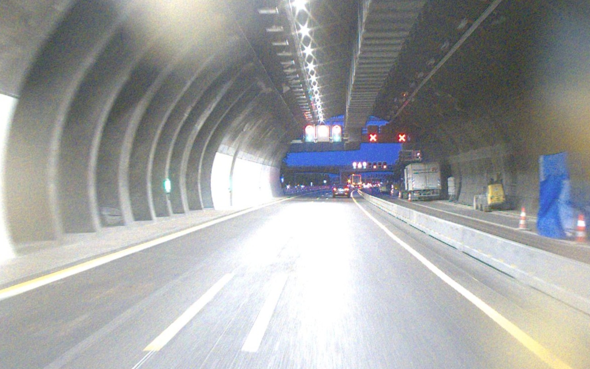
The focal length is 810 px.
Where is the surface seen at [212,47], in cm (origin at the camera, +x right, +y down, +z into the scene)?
(-289, -460, 2859)

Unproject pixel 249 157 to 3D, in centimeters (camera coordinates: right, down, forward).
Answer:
(-333, -188, 5879)

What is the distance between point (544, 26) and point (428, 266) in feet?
48.7

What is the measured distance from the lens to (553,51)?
28483mm

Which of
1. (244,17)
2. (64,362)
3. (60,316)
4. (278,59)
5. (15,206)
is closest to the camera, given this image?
(64,362)

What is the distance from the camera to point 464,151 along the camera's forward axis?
2369 inches

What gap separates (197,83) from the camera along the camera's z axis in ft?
104

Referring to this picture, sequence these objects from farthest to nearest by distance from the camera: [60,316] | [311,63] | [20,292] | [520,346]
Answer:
[311,63]
[20,292]
[60,316]
[520,346]

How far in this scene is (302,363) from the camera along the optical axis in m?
6.88

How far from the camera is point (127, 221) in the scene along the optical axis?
25.1m

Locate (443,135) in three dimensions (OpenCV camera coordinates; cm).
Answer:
(1198, -376, 6457)

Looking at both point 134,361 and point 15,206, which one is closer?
point 134,361

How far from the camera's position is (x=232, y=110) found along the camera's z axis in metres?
43.5

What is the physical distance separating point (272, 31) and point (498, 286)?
19.4 meters

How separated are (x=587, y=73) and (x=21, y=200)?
19.0m

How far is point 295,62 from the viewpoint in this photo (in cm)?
3787

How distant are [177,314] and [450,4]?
901 inches

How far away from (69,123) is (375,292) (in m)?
13.1

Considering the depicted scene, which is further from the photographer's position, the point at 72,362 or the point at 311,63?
the point at 311,63

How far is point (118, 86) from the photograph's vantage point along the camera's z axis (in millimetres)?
21858

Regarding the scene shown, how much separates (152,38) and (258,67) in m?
14.8

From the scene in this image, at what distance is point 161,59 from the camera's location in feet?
81.8

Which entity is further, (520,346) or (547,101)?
(547,101)
